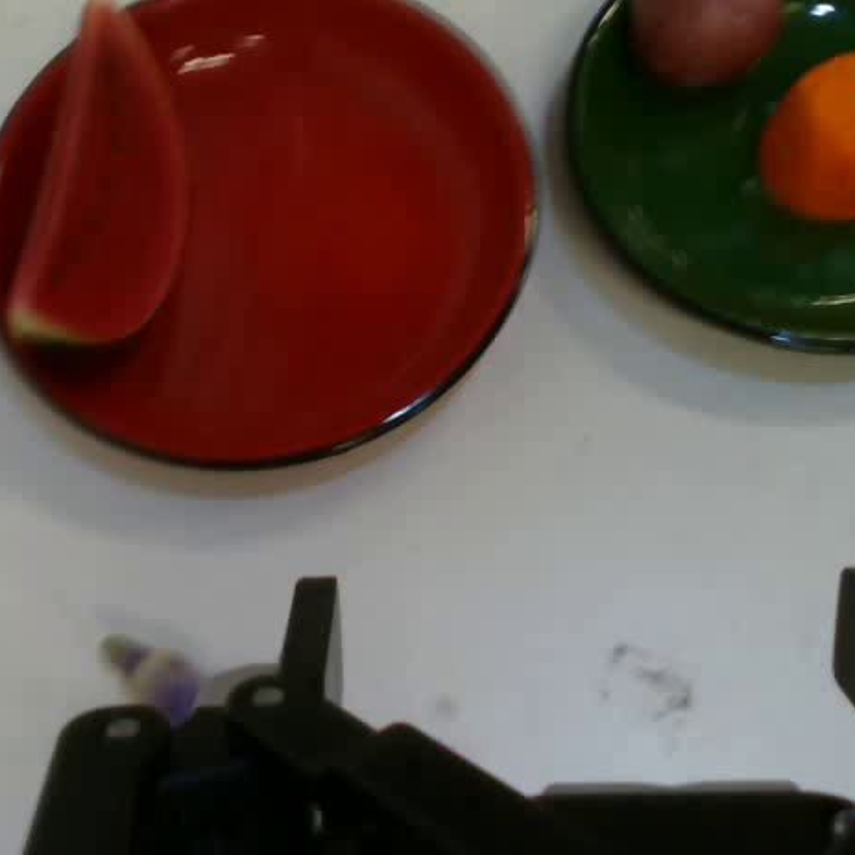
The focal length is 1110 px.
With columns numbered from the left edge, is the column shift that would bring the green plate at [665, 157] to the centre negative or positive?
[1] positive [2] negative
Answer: 2
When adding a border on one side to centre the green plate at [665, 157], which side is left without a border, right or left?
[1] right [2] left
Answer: 2
